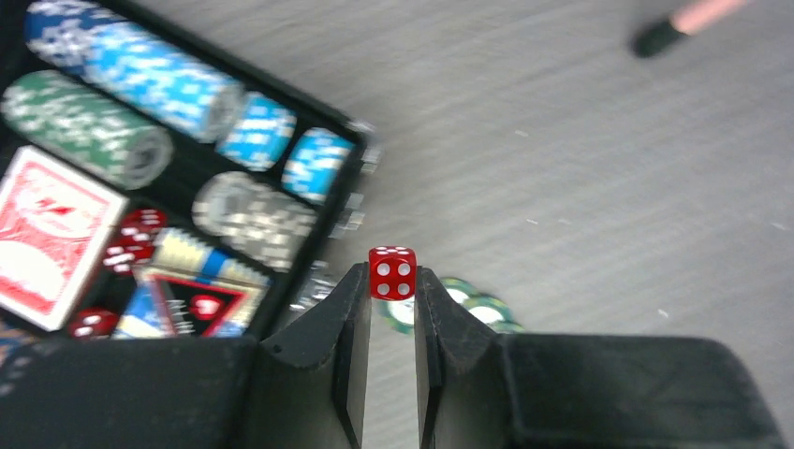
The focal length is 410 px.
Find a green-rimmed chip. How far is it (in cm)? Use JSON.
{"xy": [67, 119], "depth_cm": 21.2}
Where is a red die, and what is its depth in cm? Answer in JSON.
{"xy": [392, 259], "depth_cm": 14.2}
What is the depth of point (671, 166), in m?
0.262
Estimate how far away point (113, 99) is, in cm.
22.7
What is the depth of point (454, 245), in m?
0.264
